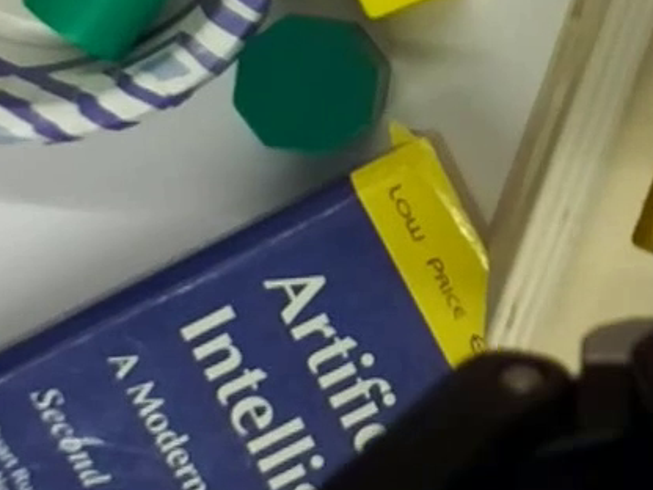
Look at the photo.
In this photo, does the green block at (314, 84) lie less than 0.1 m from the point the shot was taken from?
no

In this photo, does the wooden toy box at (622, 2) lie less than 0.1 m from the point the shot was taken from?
no

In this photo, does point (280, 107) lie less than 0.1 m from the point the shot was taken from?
no

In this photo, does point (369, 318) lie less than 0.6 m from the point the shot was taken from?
yes

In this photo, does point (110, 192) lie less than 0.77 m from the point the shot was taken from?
yes

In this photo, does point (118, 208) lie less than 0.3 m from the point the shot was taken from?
no

